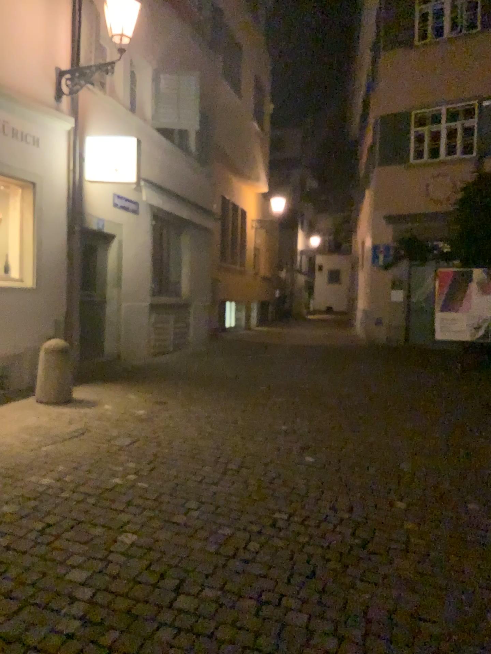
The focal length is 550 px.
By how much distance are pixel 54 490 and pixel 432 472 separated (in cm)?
298

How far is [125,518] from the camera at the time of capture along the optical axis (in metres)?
3.32

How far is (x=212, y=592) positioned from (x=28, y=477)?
1.82 meters

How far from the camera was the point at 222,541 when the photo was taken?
3.13 meters

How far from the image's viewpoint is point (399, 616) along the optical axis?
2.59 metres

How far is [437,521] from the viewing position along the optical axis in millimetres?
3682

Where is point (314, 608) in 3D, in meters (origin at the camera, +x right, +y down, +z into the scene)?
(0.33, 1.34, 2.58)

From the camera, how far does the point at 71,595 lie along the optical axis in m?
2.54

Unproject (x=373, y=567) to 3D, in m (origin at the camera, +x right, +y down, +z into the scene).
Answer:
(0.70, 1.34, 3.00)

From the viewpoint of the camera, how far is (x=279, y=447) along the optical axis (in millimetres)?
4961

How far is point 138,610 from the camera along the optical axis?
246 centimetres

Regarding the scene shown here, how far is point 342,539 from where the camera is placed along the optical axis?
329 cm

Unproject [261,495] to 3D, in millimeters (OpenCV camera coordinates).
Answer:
(113, 1218, 3834)

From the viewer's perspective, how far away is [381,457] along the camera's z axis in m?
4.90
